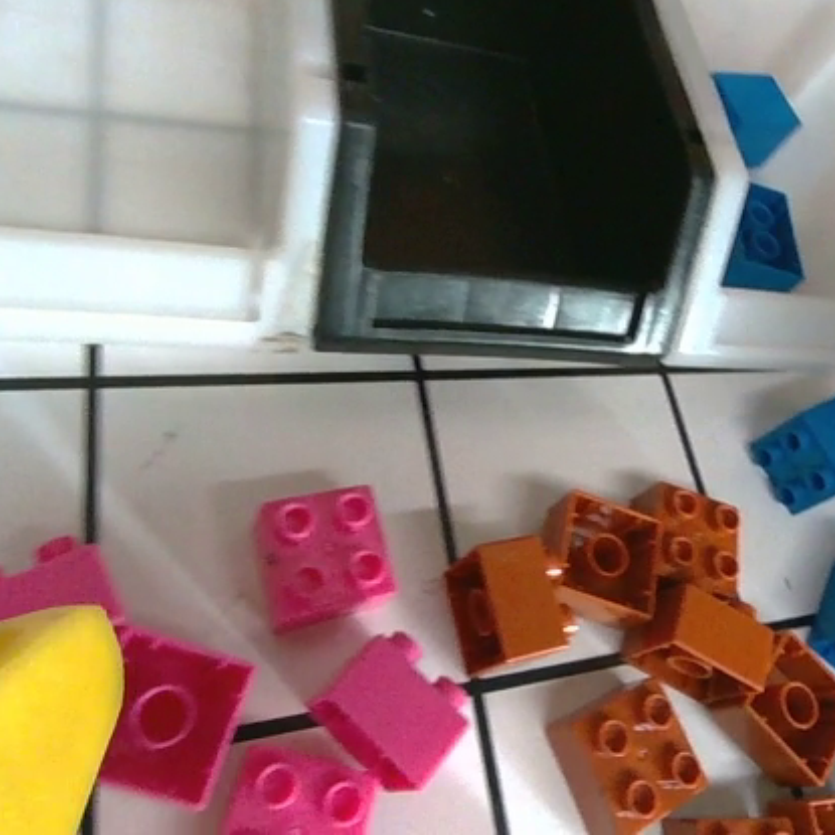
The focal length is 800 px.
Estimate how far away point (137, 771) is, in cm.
17.2
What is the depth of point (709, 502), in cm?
26.5
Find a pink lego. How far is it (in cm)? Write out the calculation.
Location: (326, 558)
Edge pixels: (309, 494), (335, 618)
Size in the image = sqrt((335 - 309)**2 + (618 - 494)**2) = 127 px
True size ~ 3.3 cm
Distance from the camera = focal length * true size / size in the image = 800 * 3.3 / 127 = 20.8 cm
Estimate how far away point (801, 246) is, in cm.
37.2
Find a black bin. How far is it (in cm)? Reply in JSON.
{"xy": [493, 91], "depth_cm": 34.6}
